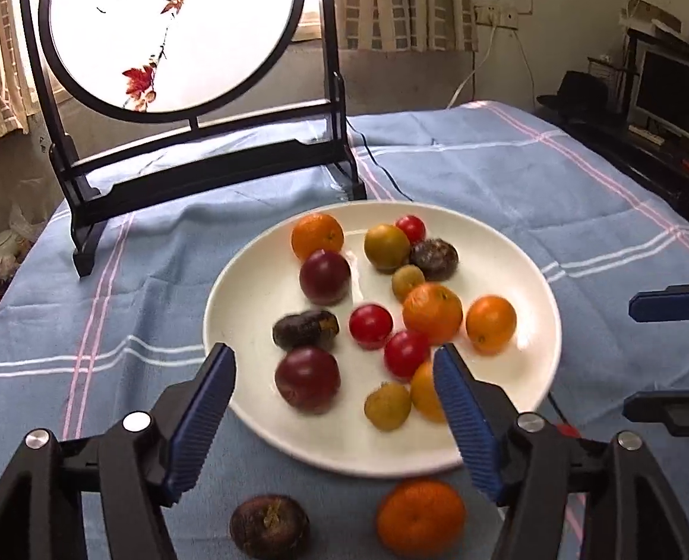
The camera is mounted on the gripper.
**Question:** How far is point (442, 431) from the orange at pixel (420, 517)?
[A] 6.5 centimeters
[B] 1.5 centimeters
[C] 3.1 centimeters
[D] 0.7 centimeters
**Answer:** [A] 6.5 centimeters

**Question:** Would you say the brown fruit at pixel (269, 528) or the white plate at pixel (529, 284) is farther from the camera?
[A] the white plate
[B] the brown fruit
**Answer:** [A] the white plate

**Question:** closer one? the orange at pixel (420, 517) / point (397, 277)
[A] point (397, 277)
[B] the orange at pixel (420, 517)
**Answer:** [B] the orange at pixel (420, 517)

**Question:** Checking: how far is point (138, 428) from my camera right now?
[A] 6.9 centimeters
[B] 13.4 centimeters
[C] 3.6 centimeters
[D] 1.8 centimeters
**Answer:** [A] 6.9 centimeters

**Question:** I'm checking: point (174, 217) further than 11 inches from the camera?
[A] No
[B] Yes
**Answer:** [B] Yes

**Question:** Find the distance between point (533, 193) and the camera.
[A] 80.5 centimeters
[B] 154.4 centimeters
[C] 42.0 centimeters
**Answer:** [C] 42.0 centimeters

